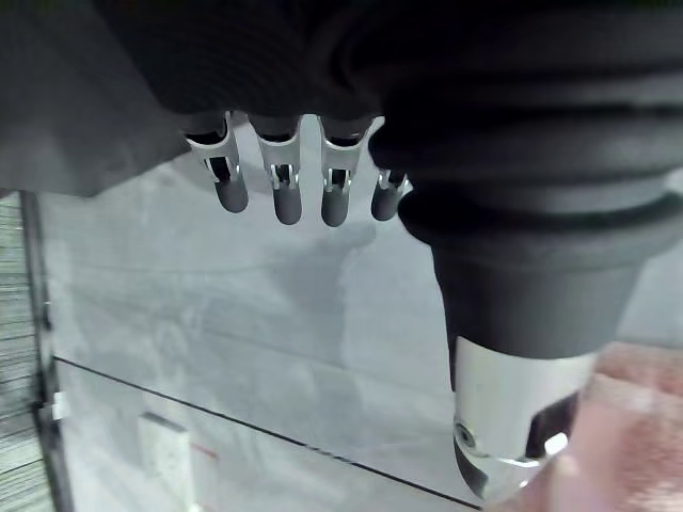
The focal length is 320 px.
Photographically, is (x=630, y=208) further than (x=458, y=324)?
No

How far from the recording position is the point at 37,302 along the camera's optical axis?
547mm

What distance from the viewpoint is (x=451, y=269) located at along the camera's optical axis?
0.208 feet

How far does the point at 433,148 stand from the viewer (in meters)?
0.051

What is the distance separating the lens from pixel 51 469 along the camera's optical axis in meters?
0.564

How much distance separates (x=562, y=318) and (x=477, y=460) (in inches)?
2.28

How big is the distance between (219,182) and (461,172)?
0.134m

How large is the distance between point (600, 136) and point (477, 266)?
25 millimetres

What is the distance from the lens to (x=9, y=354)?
0.538m

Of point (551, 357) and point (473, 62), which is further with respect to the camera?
point (551, 357)

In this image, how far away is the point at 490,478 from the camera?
0.312 ft

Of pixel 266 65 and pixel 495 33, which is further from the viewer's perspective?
pixel 266 65

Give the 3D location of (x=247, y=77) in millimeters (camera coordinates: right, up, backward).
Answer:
(-21, 39, -67)

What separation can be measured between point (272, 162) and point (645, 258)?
0.129 m

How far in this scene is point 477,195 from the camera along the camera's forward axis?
0.052 m

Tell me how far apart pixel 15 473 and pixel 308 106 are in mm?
829

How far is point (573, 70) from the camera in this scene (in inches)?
1.53

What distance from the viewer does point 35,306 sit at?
55.3cm

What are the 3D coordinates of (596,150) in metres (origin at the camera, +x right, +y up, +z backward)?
(0.033, 0.015, -0.042)

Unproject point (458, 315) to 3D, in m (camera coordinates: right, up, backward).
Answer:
(0.024, -0.011, -0.071)

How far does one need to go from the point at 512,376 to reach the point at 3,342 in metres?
0.780
